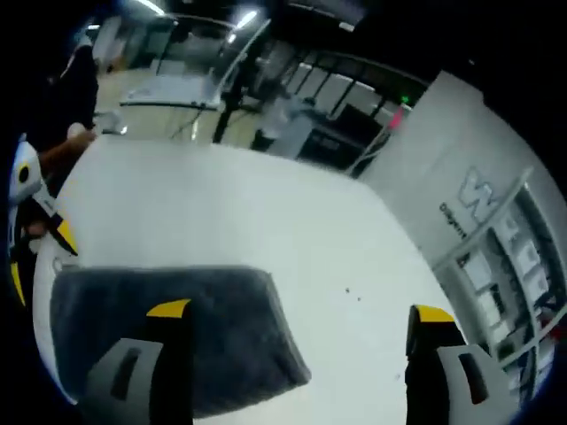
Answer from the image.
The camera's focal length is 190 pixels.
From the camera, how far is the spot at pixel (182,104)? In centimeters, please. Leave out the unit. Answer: 32.1
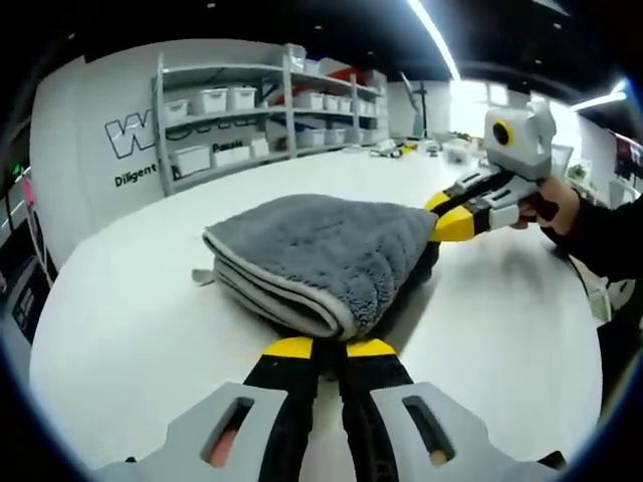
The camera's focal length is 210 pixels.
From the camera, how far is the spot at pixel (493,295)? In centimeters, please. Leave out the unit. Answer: 15.6
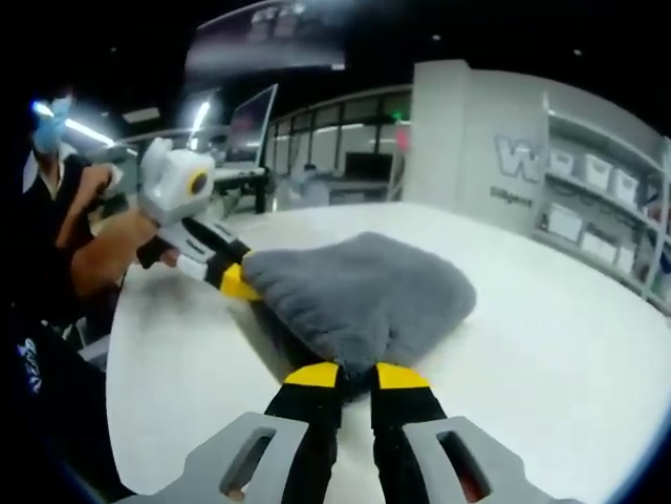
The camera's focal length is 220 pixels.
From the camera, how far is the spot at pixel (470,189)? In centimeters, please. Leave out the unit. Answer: 216.6
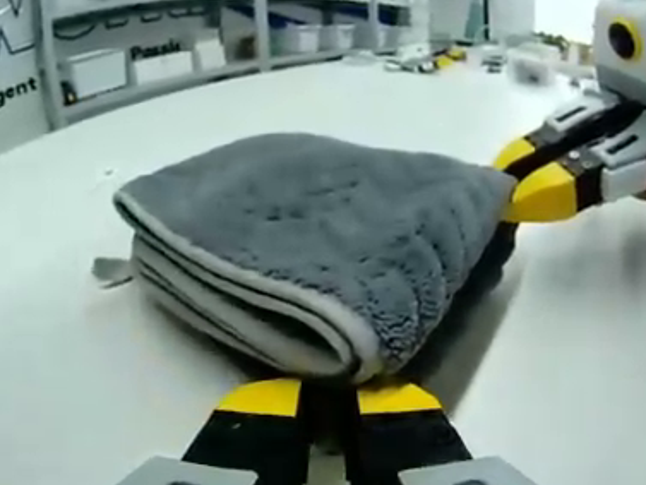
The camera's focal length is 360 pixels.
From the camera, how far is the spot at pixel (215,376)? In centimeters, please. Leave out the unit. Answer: 15.2
